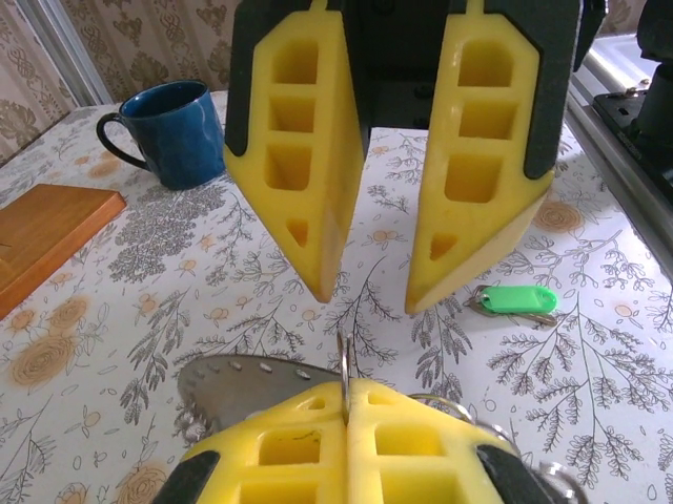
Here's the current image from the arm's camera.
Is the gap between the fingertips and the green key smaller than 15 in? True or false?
True.

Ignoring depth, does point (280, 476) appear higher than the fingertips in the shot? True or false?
False.

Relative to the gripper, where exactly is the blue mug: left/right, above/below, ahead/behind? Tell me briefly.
Travel 6.2 in left, 0.7 in up and 12.7 in forward.

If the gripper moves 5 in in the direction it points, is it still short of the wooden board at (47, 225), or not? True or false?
True.

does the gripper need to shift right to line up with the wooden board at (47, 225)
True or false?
False.

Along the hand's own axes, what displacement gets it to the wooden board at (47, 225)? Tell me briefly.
Shift 11.2 in left, 2.9 in down and 11.5 in forward.

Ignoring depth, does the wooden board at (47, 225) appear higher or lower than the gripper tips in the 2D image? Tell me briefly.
The wooden board at (47, 225) is higher in the 2D image.

